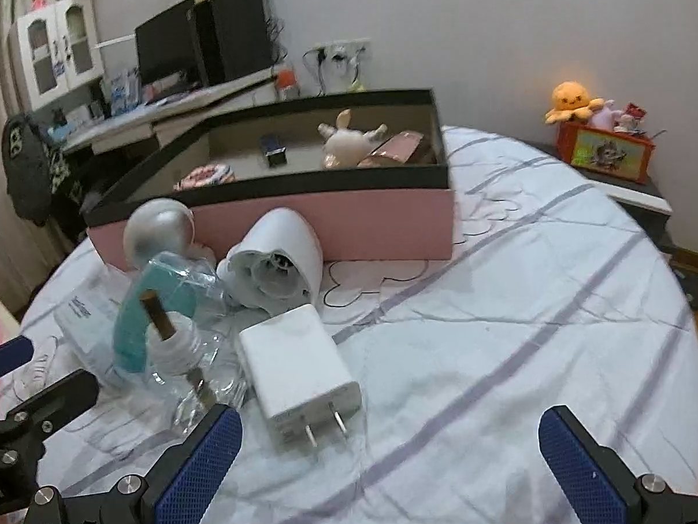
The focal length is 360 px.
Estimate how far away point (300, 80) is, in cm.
126.0
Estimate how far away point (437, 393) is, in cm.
14.5
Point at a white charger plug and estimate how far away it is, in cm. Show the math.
Position in the image: (303, 382)
Edge pixels: (257, 397), (343, 360)
Size in the image = sqrt((343 - 257)^2 + (397 - 360)^2) = 94 px
Real size ≈ 3.7 cm
Distance = focal length * real size / size in the image = 360 * 3.7 / 94 = 14.2 cm
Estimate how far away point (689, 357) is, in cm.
14.1
